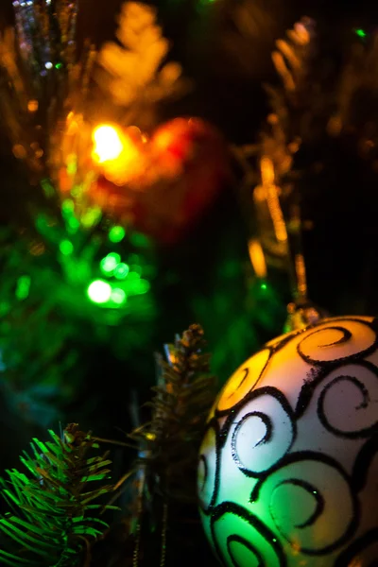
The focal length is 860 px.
Prompt: What distance separates the blurred red ornament seen at (168, 180) from the camera? Report lengths in millimeters. Format: JSON
Response: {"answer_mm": 338}

Prompt: Where along the depth axis is the pine branch seen at (178, 416), counting from the camera? Report lengths in millimeters. Format: JSON
Response: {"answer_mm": 272}

Prompt: Is the surface at (194, 421) more in the foreground than the surface at (204, 183)? Format: JSON
Response: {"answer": true}

Prompt: Which is further off, the surface at (339, 2) or the surface at (10, 418)? Format: JSON
Response: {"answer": "surface at (339, 2)"}

